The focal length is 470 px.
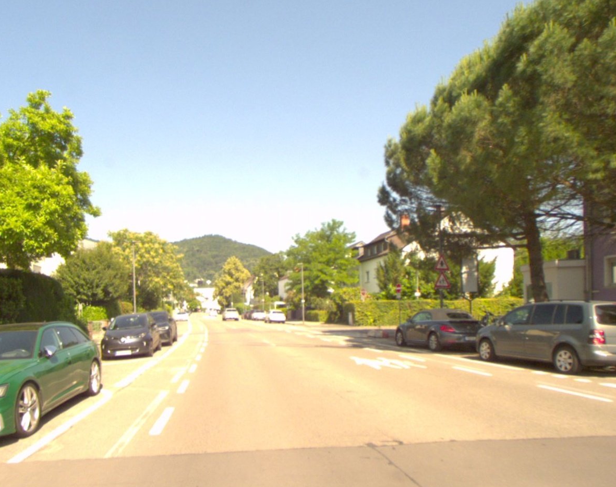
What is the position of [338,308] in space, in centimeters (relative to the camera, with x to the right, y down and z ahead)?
(239, 593, 4301)

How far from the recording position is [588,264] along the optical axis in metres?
25.0

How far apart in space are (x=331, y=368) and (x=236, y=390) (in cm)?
424

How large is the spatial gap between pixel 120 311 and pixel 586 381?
31331 millimetres

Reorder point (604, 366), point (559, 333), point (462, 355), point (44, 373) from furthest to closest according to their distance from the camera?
1. point (462, 355)
2. point (559, 333)
3. point (604, 366)
4. point (44, 373)

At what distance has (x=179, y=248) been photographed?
167 ft

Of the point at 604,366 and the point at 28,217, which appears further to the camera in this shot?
the point at 28,217

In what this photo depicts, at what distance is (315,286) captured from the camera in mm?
50970

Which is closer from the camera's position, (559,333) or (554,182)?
(559,333)

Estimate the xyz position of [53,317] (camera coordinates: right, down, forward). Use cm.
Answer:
(-1063, 302, 1821)

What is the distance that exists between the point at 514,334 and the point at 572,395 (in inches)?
132

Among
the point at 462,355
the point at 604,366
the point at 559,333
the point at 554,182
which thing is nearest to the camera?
the point at 604,366

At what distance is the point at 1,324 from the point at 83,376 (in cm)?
829

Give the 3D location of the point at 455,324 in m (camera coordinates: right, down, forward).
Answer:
(4.65, 2.74, 16.15)

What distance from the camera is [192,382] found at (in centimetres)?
1026

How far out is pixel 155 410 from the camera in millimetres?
7433

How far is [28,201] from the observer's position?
11.4m

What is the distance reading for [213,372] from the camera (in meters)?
11.9

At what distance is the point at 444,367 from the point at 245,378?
550 centimetres

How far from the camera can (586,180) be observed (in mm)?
12154

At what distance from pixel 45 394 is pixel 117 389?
3764mm

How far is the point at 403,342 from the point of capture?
724 inches
